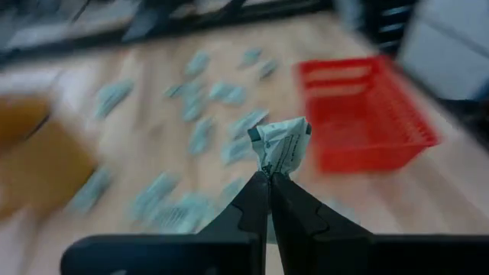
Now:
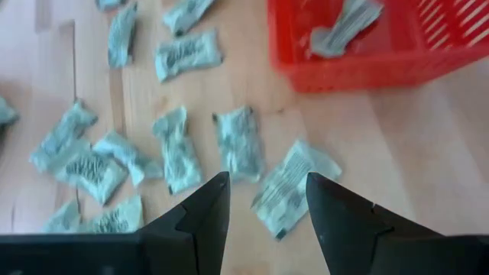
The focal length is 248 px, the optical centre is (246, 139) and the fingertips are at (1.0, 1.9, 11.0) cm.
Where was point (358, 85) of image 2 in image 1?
[359, 167]
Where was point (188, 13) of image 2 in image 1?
[244, 125]
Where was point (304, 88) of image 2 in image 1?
[327, 166]
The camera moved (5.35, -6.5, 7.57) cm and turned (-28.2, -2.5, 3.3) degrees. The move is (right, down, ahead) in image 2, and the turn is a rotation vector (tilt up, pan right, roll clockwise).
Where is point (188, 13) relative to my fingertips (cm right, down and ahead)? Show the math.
Match in image 1: (244, 125)
Lens distortion: small
Without the rotation = (244, 125) rotated by (28.2, 2.5, -3.3) degrees = (251, -13)
Disparity in x = 251 - 188 = 63 px
Pixels from centre = 251 - 246 = 5 px
Depth = (focal length * move right - pixels from centre * move ahead) / disparity = (248 * 5.35 - 5 * 7.57) / 63 = (1326.8 - 37.85) / 63 = 1288.95 / 63 = 20.5 cm
Right of the camera = (x - centre x) * depth / focal length = (188 - 246) * 20.5 / 248 = -4.8 cm
Down from the camera = (y - centre y) * depth / focal length = (13 - 139) * 20.5 / 248 = -10.4 cm
Offset = (right, down, depth) - fingertips = (-4.8, -10.4, 20.5) - (1.0, 1.9, 11.0) = (-5.8, -12.3, 9.5) cm
Would the fingertips close on that exact spot? no
